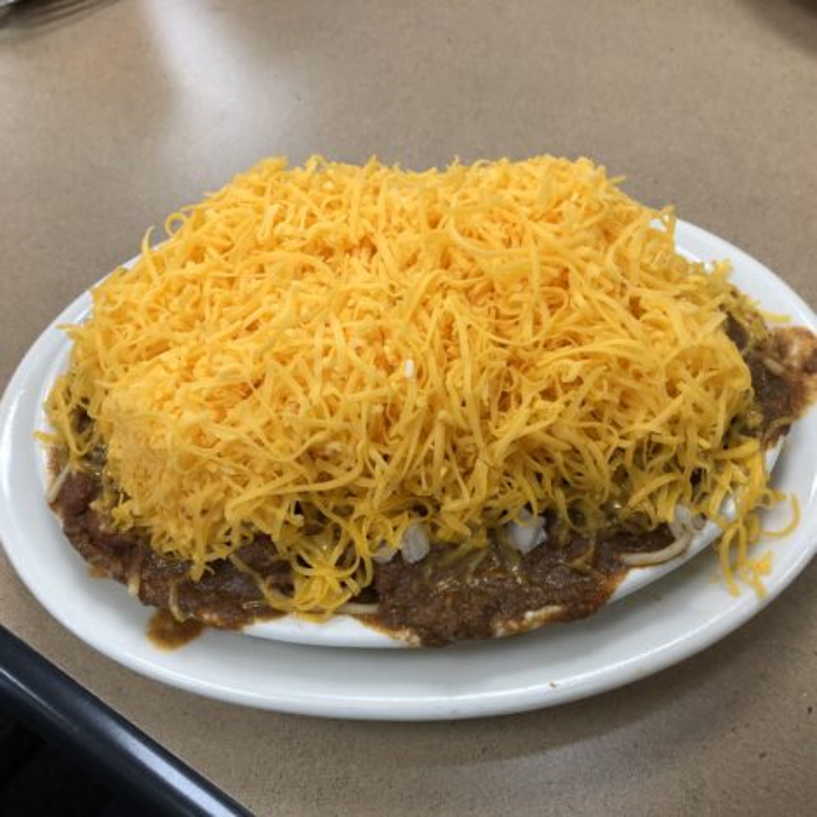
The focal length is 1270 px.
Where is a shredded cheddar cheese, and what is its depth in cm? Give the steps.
Position in the image: (409, 371)
Endpoints: (59, 381), (743, 360)
Apparent size = sqrt((743 - 59)^2 + (381 - 360)^2) = 684 px
Physical size: about 20.0 cm
Depth = focal length * physical size / apparent size = 1270 * 20.0 / 684 = 37.1 cm
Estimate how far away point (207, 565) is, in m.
0.38
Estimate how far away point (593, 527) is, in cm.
37.4
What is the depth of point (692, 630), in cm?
36.5
